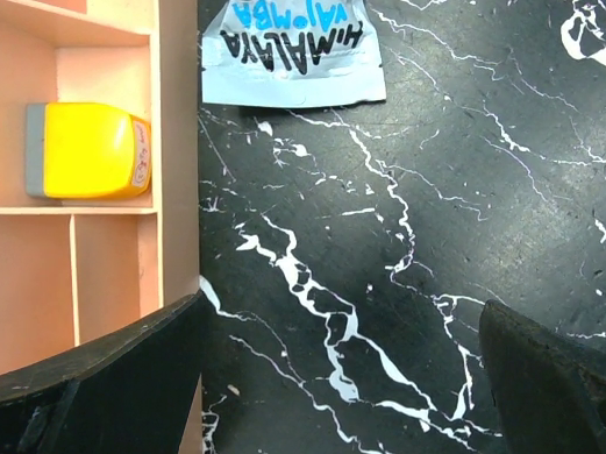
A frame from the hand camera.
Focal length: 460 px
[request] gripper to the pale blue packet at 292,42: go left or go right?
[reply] Left.
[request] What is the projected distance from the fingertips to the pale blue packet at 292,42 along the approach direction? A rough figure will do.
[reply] 14 centimetres.
